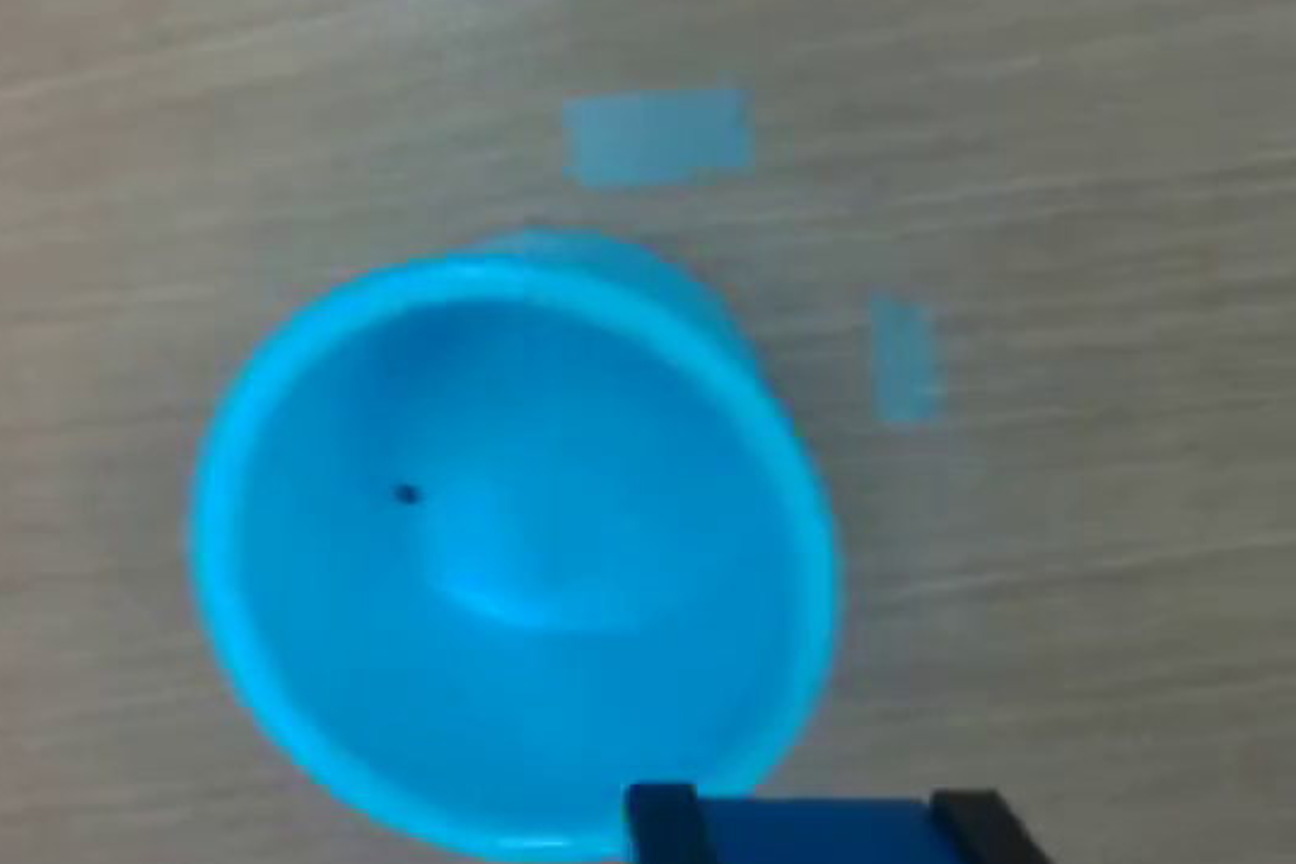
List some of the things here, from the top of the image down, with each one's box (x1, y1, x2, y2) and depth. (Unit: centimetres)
blue tape piece: [562, 87, 753, 188], 27.7 cm
blue plastic cup: [193, 232, 837, 862], 29.9 cm
blue tape piece: [871, 294, 941, 427], 28.2 cm

